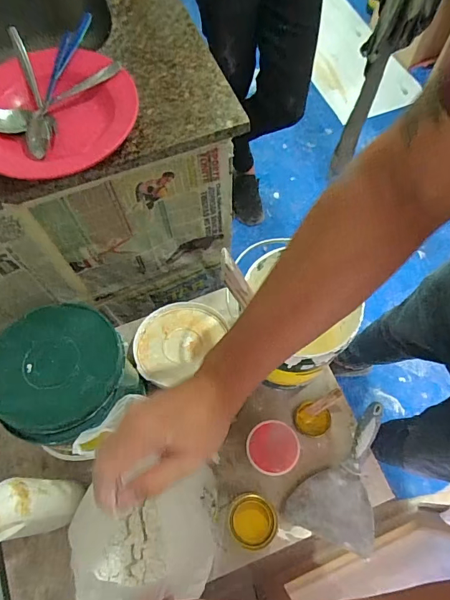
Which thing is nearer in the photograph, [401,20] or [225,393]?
[225,393]

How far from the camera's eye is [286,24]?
1.073m

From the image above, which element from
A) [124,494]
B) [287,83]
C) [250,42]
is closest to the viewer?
[124,494]

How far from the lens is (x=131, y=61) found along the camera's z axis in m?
0.610

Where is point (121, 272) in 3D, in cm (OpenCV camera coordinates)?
(-20.1, -5.1, 78.0)

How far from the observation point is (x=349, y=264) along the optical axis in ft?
1.144

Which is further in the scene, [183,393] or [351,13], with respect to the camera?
[351,13]

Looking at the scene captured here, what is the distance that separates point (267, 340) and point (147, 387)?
0.364m

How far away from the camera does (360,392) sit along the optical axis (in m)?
1.328

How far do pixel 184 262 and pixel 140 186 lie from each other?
243mm

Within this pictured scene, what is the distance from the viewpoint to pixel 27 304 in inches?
29.56

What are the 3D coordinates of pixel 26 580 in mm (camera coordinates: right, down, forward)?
(-306, 434, 582)

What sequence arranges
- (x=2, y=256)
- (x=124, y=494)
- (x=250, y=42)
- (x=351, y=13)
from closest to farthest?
(x=124, y=494)
(x=2, y=256)
(x=250, y=42)
(x=351, y=13)

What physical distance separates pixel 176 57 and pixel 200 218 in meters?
0.244

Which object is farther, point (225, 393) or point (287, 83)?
point (287, 83)

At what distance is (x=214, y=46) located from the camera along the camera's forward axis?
1.103 meters

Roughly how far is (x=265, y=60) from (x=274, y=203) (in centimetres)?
59.4

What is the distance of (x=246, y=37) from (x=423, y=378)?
1.164 metres

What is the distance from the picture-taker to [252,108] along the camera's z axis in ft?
4.119

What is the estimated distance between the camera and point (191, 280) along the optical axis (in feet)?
2.993

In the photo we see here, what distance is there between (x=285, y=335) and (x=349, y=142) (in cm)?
146.1

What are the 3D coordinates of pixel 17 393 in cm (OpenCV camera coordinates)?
(-25.8, 11.7, 48.6)

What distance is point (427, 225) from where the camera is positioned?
340mm
